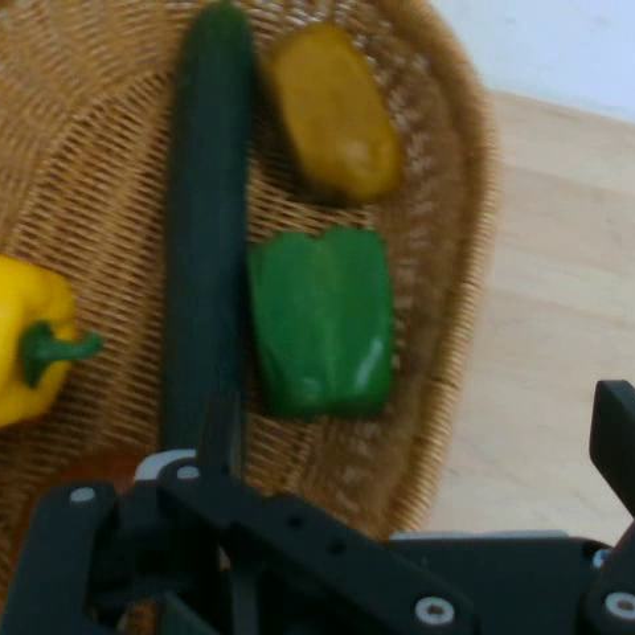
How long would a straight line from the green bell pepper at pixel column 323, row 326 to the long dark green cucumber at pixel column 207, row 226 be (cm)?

Around 7.5 centimeters, point to point.

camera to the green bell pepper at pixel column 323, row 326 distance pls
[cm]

Approximately 33.4 centimeters.

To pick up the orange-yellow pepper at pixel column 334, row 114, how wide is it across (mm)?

Approximately 49 millimeters.

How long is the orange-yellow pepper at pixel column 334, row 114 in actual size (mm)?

Roughly 91 millimeters at its longest.

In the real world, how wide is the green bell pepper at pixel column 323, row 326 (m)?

Maybe 0.060 meters.

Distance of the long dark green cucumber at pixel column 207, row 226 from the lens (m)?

Maybe 0.365 meters.

